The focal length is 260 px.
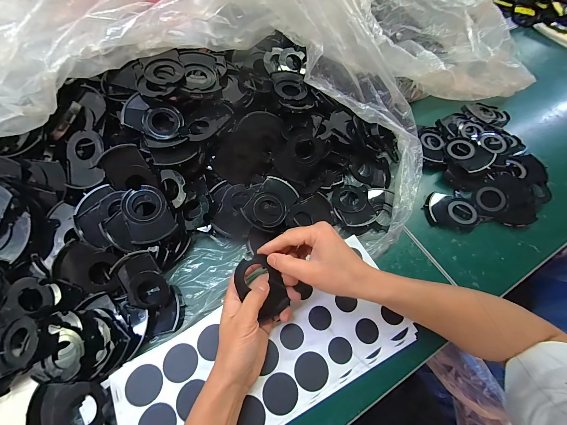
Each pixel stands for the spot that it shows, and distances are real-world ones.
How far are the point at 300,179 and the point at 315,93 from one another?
0.15 m

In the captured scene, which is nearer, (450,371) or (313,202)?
(313,202)

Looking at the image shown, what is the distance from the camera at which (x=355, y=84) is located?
435mm

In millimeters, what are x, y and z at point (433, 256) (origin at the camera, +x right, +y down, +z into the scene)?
(223, 65, 384)

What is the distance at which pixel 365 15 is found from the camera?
18.27 inches

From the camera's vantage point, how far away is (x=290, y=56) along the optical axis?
467 mm

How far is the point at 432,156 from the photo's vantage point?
0.46m

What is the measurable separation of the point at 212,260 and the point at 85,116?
26.9cm

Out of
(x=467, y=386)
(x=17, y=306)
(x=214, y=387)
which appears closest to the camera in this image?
(x=214, y=387)

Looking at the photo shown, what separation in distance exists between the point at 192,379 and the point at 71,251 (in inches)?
10.92

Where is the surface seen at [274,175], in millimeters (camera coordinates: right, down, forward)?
(-13, -57, 396)

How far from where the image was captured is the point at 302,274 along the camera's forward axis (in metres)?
0.28

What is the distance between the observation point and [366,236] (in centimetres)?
39.8

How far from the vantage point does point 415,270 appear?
0.37 m

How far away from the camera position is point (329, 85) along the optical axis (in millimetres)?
432

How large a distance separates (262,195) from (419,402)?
0.44 meters

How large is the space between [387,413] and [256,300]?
340mm

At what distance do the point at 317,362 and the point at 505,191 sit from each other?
39.2 centimetres

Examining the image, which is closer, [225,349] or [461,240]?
[225,349]

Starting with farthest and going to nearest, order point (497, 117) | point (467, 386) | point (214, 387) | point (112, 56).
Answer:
point (467, 386) → point (497, 117) → point (112, 56) → point (214, 387)

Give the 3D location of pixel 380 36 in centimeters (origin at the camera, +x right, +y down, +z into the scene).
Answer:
(17.3, -31.3, 46.0)

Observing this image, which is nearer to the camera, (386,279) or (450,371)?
(386,279)

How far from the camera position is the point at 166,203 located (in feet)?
1.16
